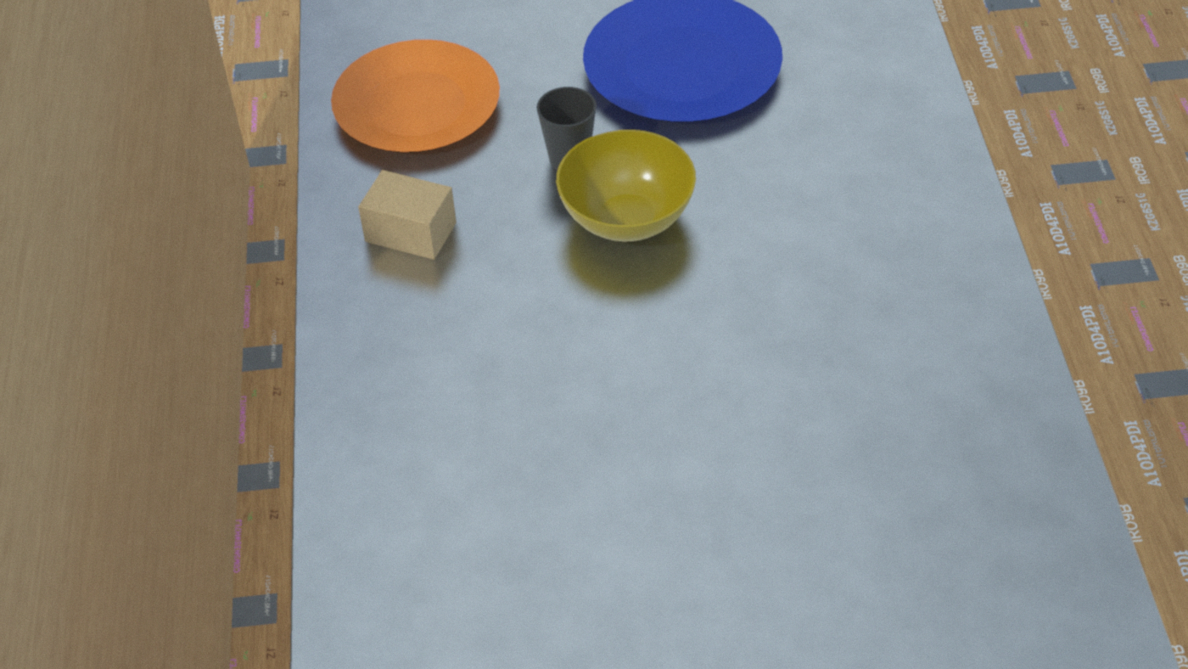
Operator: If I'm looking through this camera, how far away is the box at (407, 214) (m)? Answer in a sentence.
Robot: It's roughly 2.02 m from the lens.
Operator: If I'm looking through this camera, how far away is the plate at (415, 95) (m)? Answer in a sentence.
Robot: It's roughly 2.24 m from the lens.
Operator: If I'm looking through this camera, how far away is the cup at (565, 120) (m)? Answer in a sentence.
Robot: It's roughly 2.15 m from the lens.
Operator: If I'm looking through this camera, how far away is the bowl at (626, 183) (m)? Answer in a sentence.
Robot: It's roughly 2.12 m from the lens.
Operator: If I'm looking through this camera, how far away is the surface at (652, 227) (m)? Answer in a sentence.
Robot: It's roughly 2.00 m from the lens.
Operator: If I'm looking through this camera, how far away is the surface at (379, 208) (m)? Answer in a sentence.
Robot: It's roughly 2.03 m from the lens.
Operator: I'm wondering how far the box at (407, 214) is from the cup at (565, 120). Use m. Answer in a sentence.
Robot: I'd say 0.25 m.
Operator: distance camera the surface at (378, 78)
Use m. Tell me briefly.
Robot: Depth: 2.26 m.
